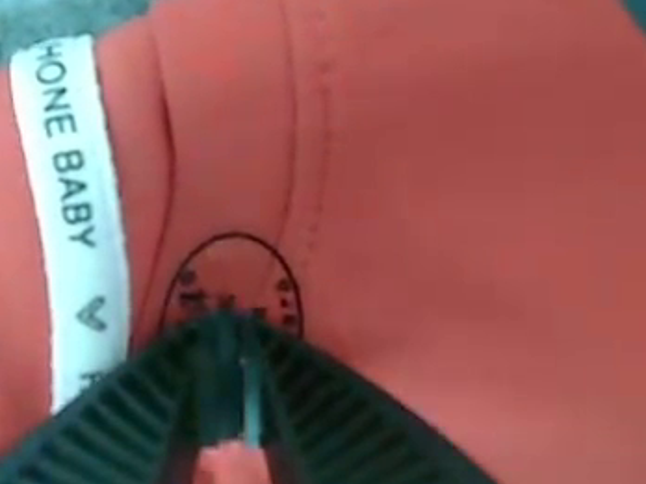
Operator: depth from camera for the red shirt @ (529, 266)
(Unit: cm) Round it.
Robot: ~12 cm
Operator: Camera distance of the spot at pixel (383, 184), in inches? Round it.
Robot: ~4 in
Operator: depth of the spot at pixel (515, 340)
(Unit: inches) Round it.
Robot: ~5 in
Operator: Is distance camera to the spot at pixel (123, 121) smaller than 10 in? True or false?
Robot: true
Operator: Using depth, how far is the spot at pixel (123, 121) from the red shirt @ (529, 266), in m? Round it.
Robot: ~0.06 m
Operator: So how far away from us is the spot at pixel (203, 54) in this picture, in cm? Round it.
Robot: ~11 cm
